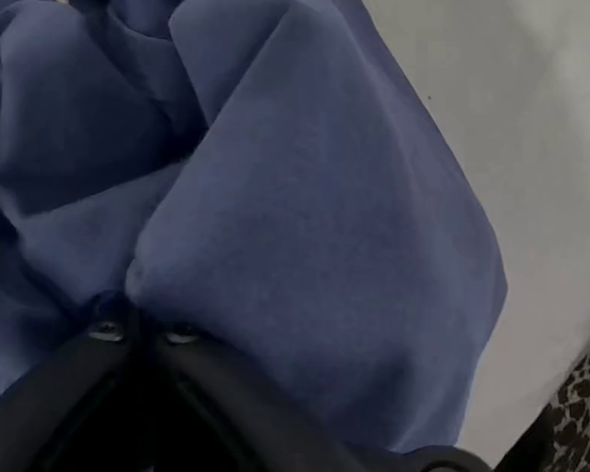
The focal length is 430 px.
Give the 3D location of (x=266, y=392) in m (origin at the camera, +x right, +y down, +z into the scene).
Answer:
(-0.004, 0.030, 0.080)

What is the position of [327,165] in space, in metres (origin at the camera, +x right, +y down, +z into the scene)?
(0.008, -0.017, 0.109)

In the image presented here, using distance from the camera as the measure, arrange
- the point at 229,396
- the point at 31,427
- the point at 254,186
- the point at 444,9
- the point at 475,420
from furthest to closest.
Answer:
1. the point at 444,9
2. the point at 475,420
3. the point at 254,186
4. the point at 229,396
5. the point at 31,427

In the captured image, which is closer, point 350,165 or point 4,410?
point 4,410

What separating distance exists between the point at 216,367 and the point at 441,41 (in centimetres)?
20.9

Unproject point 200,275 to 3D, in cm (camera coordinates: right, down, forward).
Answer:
(-2.1, 0.9, 9.6)

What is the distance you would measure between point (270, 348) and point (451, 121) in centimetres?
16.0

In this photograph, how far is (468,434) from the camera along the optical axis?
0.20m

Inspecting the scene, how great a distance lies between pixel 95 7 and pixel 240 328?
0.404 feet

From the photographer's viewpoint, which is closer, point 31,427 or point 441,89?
point 31,427

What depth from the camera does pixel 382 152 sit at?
115 millimetres

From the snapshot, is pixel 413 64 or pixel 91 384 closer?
pixel 91 384

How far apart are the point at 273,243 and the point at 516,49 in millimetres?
245

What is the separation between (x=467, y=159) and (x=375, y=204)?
0.12 m

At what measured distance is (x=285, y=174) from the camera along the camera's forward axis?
0.346 feet

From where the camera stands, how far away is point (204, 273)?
0.10 metres

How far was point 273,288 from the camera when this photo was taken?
0.340ft

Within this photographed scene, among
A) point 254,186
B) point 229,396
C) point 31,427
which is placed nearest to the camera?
point 31,427

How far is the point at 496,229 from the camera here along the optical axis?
0.22m

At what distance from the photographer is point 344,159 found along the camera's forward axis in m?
0.11

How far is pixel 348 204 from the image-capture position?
0.11 metres

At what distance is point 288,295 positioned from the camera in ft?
0.35

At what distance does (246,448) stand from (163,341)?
0.04 m
